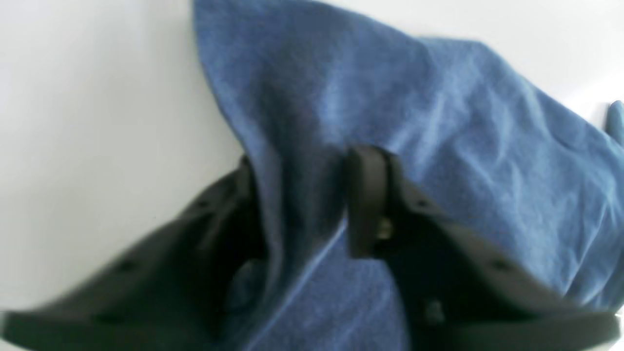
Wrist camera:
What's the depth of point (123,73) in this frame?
8.3 cm
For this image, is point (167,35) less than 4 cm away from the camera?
no
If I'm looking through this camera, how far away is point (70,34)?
7.7 cm
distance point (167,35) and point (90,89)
2.9 cm
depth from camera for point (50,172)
7.7 cm
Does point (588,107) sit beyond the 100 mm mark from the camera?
yes
